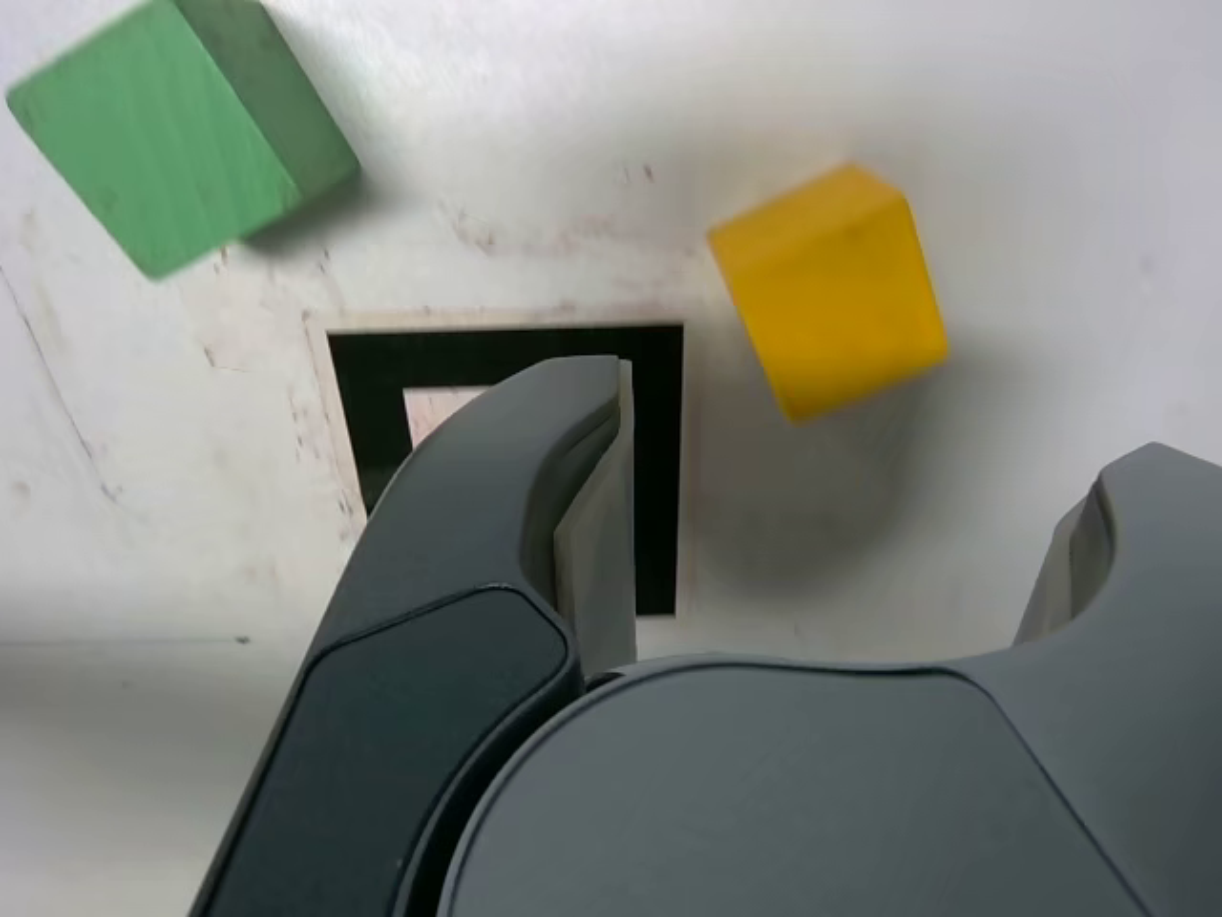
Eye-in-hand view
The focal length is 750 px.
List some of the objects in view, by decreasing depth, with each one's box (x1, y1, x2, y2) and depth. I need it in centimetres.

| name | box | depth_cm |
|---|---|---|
| black square marker | [328, 325, 684, 615] | 21.1 |
| yellow cube | [708, 164, 947, 420] | 16.0 |
| green wooden cube | [8, 0, 359, 277] | 14.1 |

